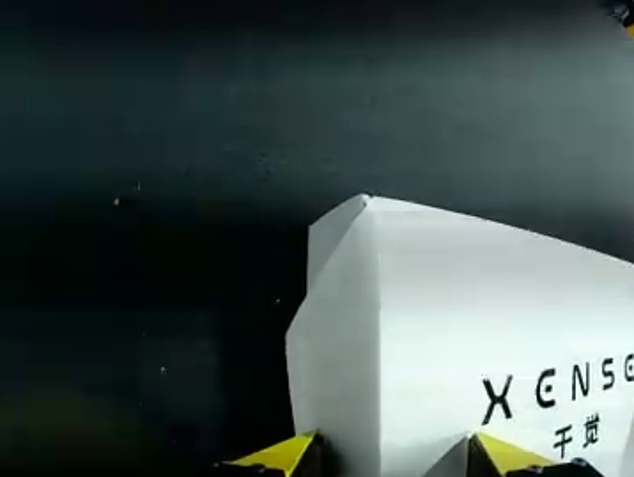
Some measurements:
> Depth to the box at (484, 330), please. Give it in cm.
10.6
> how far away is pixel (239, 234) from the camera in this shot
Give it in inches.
5.0
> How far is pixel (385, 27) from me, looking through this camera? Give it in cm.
17.6
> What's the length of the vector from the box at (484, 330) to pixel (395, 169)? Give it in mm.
80
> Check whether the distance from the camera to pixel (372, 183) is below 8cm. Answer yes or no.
No.
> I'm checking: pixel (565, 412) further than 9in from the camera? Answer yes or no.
No.
